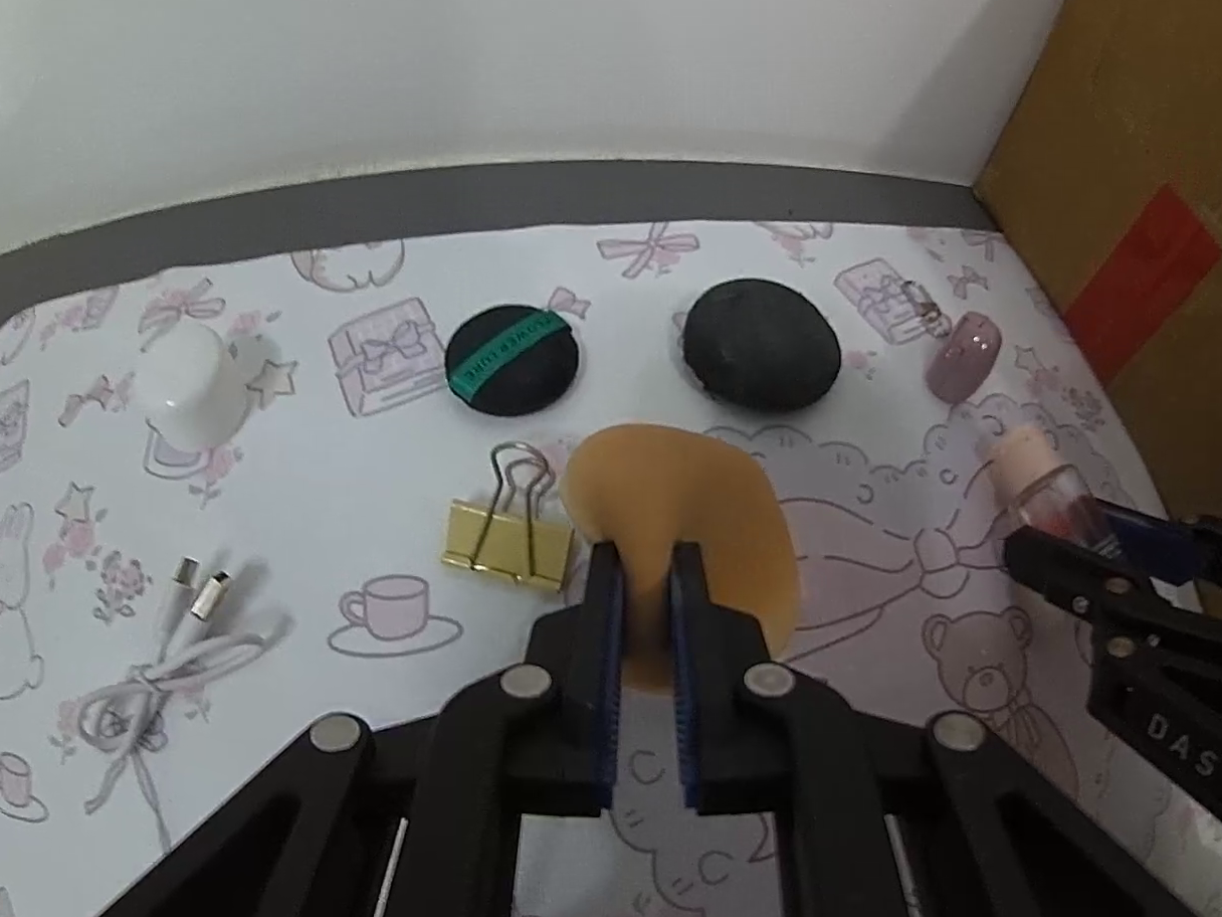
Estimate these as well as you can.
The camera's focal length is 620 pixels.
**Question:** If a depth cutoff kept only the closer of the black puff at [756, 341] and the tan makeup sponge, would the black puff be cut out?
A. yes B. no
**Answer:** A.

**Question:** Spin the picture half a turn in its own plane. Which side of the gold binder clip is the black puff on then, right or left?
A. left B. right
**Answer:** A.

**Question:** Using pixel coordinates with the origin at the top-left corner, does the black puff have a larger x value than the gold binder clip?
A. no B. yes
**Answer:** B.

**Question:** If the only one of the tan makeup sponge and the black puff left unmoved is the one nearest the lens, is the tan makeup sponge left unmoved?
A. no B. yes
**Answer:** B.

